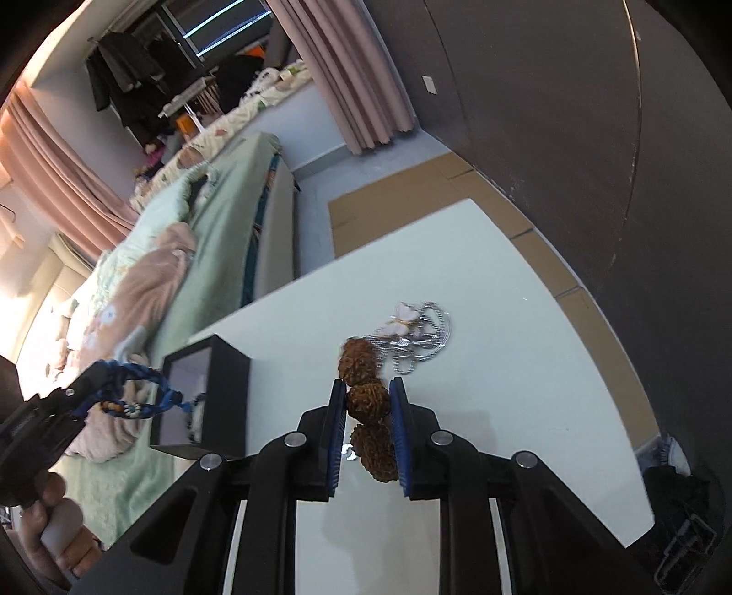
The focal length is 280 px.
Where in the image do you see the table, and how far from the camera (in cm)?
[525,412], 16.4 cm

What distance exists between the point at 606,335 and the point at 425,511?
0.665 m

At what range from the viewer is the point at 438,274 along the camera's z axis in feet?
0.852

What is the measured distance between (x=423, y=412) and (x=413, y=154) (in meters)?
1.521

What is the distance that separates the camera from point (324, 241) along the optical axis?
1.167 metres

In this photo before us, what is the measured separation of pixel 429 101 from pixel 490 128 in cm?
56.2

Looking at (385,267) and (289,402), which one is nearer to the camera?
(289,402)

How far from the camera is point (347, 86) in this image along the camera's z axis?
3.647 ft

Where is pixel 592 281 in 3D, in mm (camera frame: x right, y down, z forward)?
(594, -85, 559)

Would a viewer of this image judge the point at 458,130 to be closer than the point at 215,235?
No

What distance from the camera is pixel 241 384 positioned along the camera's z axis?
10.60 inches

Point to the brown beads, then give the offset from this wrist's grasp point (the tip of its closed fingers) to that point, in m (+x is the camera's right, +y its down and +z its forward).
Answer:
(366, 403), offset (-0.001, 0.001, -0.014)

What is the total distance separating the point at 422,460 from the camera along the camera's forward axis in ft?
0.241

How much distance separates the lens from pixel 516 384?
17.7cm

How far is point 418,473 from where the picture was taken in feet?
0.224

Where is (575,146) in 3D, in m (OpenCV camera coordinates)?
(0.450, -0.361, 0.395)

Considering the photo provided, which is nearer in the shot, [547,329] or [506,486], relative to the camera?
[506,486]

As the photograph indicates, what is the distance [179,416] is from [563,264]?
92.9cm

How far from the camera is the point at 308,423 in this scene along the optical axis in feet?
0.309
